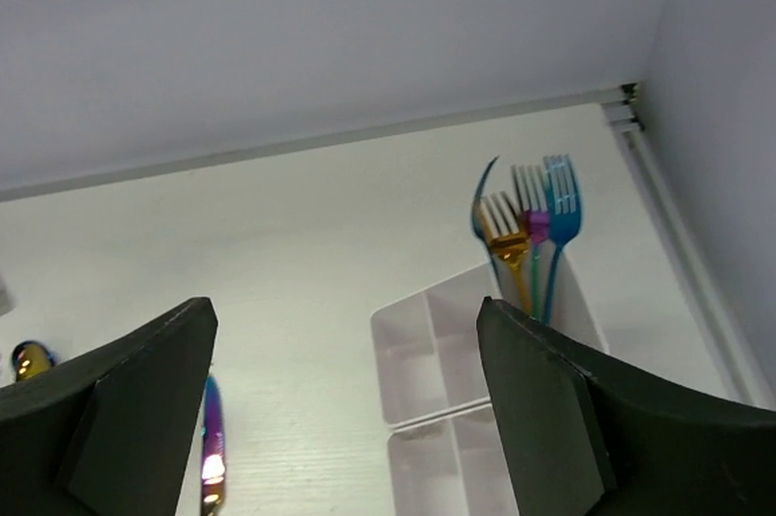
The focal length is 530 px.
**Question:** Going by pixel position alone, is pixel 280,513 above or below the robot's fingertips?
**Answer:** Below.

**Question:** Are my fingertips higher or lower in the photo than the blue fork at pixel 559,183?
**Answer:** Lower.

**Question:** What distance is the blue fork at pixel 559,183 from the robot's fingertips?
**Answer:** 240mm.

